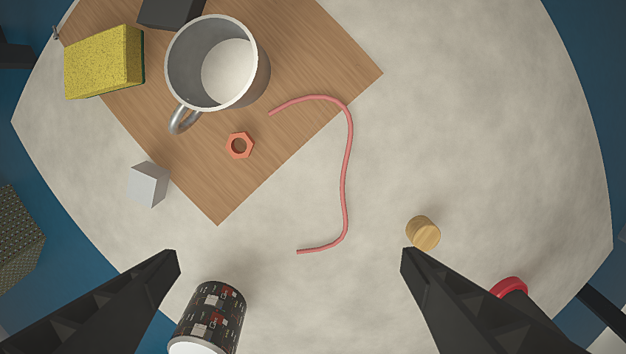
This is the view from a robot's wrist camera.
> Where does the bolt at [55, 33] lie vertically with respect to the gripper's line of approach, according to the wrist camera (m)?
0.198 metres up.
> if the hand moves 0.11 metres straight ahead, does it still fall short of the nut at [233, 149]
Yes.
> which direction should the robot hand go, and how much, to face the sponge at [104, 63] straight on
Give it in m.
0.202 metres to the left / 0.128 metres up.
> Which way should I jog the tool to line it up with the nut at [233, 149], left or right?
Left.
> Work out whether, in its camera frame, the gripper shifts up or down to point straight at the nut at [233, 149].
Up.
